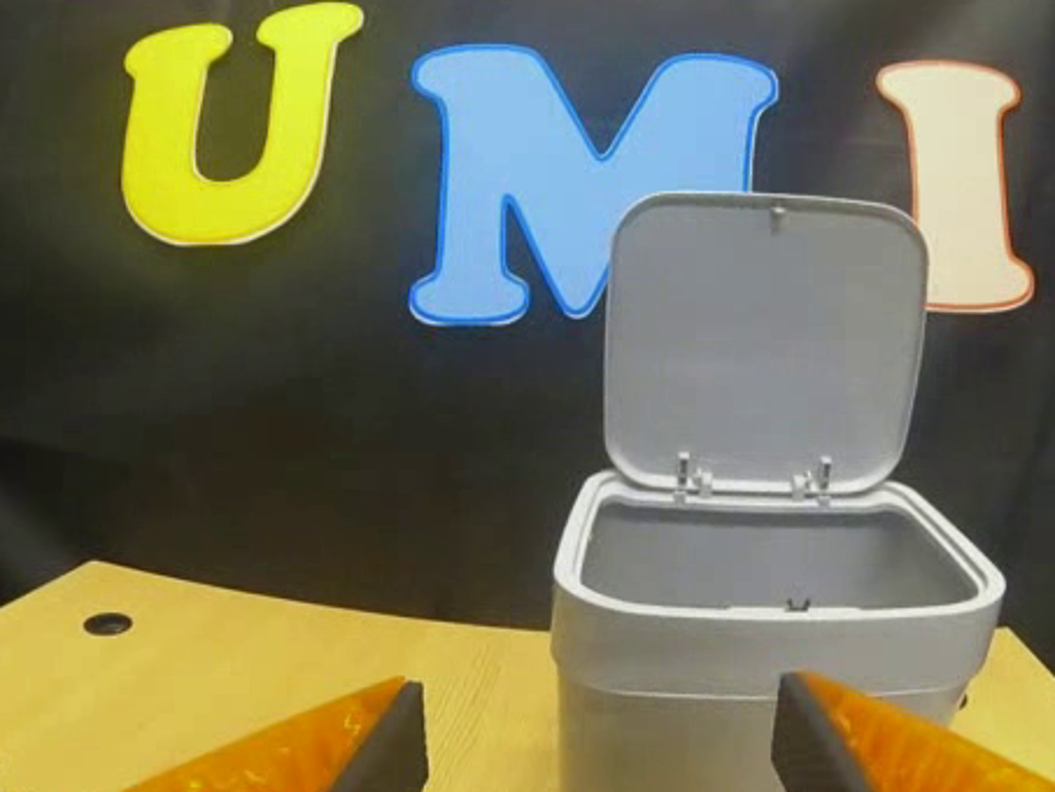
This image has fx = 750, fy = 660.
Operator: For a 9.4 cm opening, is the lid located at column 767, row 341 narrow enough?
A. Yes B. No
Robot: B
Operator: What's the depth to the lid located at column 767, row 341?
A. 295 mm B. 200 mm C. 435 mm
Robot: C
